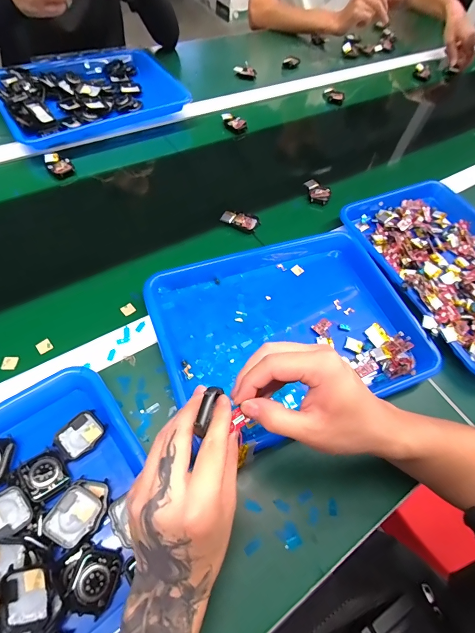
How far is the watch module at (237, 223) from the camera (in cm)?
54.9
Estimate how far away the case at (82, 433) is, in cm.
34.2
